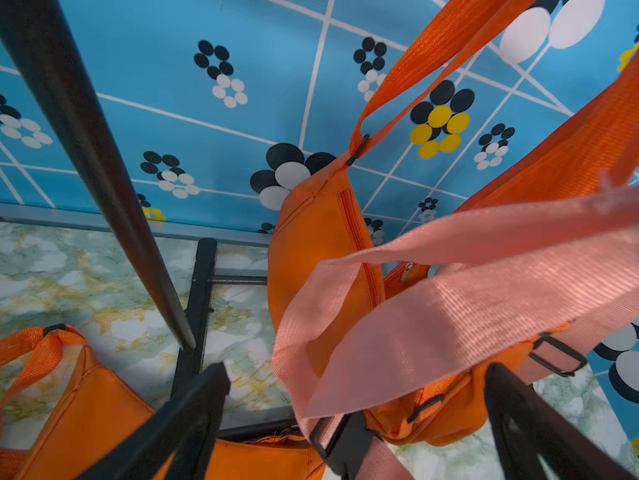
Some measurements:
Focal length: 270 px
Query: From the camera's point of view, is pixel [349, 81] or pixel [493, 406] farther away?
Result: Pixel [349, 81]
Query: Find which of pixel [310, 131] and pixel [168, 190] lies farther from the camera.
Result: Pixel [168, 190]
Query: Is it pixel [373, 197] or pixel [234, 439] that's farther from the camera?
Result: Pixel [373, 197]
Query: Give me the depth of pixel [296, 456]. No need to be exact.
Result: 35 centimetres
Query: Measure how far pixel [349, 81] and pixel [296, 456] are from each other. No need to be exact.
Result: 43 centimetres
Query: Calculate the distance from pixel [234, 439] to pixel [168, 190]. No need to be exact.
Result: 34 centimetres
